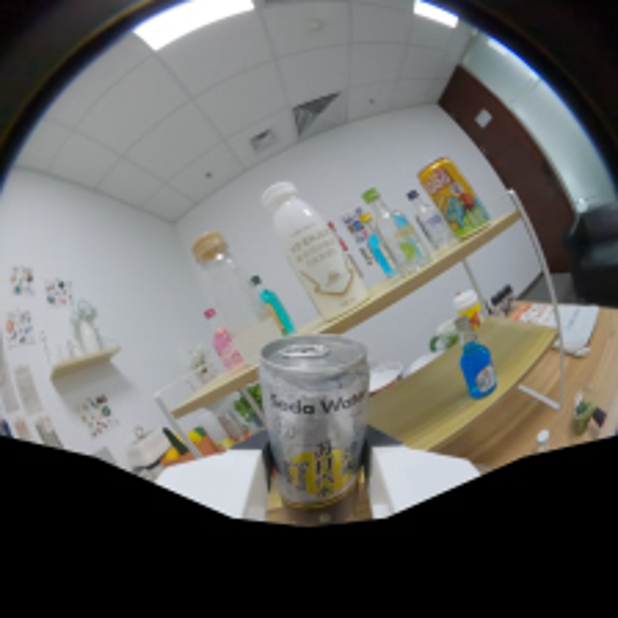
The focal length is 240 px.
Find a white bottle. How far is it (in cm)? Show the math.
Position in the image: (313, 249)
Edges: (287, 258), (332, 233)
Span in pixels = √((332 − 287)² + (258 − 233)²) = 51 px
True span ≈ 4.9 cm
Depth = focal length × true span ÷ span in pixels = 240 × 4.9 ÷ 51 = 23.1 cm
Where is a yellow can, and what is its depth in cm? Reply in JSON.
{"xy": [453, 197], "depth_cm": 20.3}
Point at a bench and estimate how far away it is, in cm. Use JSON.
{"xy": [456, 404], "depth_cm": 23.8}
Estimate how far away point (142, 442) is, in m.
0.585
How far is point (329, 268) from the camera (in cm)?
21.3
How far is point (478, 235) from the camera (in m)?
0.184
